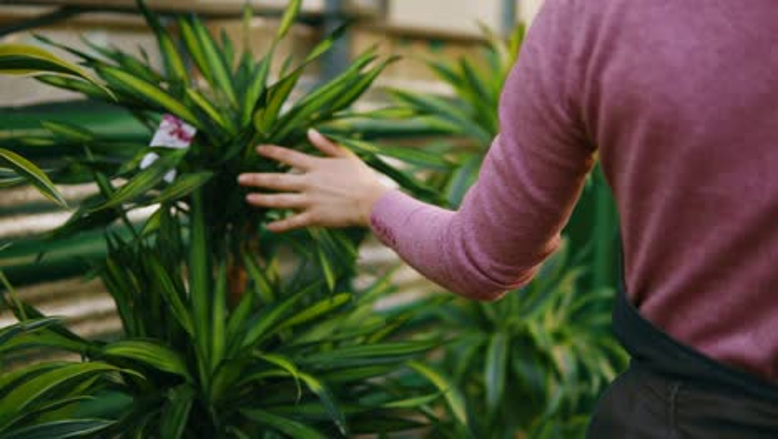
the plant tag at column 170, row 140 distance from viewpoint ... 152 cm.
